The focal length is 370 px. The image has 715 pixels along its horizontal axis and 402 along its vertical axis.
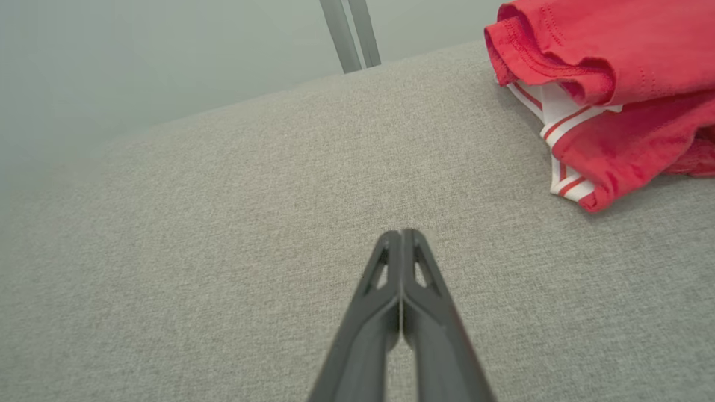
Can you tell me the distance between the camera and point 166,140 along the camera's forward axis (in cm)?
41.1

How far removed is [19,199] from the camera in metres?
0.409

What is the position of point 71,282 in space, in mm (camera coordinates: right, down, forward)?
(-200, 58, 266)

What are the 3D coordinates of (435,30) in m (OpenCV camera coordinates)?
(0.147, -0.323, 0.692)

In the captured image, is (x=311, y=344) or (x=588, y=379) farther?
(x=311, y=344)

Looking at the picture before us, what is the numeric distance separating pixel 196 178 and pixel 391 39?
0.528 meters

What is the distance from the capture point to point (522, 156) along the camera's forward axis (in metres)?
0.228

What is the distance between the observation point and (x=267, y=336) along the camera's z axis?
0.623 feet

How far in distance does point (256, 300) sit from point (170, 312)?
0.055 m

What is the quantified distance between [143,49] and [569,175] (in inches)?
30.84

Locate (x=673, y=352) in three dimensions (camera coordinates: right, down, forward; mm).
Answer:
(127, 61, 134)

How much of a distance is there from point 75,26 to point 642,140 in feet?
2.880

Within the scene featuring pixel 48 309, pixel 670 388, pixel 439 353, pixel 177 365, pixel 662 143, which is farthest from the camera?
pixel 48 309

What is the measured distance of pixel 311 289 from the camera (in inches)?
7.93

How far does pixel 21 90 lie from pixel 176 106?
11.80 inches

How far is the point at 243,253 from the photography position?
0.235 metres

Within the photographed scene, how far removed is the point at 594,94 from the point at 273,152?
0.236 metres

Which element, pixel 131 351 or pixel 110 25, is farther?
pixel 110 25

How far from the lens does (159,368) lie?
196 millimetres

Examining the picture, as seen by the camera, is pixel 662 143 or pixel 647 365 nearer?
pixel 647 365

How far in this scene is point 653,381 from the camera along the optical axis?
13.0 cm

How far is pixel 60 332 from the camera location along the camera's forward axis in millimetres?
235

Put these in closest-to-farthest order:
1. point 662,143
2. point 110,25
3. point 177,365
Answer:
point 662,143 < point 177,365 < point 110,25
